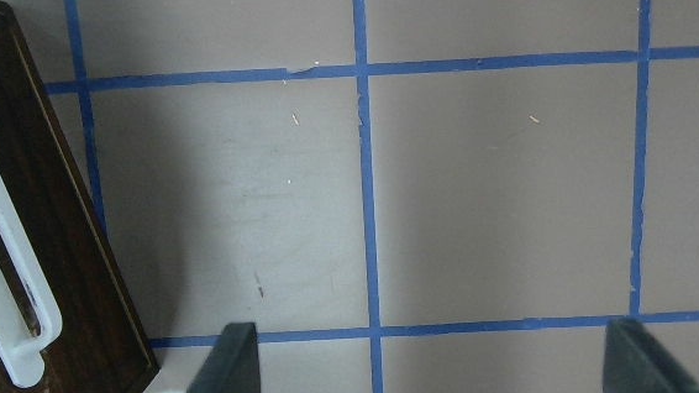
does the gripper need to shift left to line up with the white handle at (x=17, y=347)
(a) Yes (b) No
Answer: a
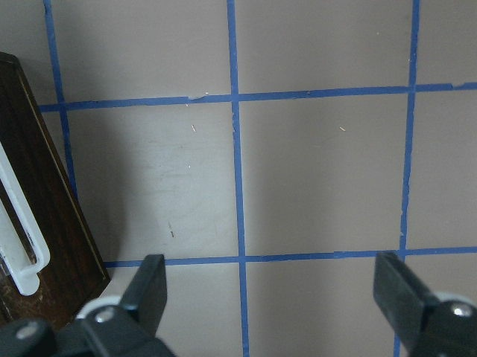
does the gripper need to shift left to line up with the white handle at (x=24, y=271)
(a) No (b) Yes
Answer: b
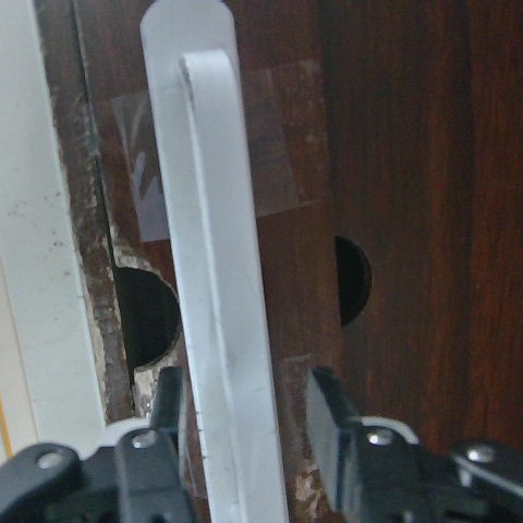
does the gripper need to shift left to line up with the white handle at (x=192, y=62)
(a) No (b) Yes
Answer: b
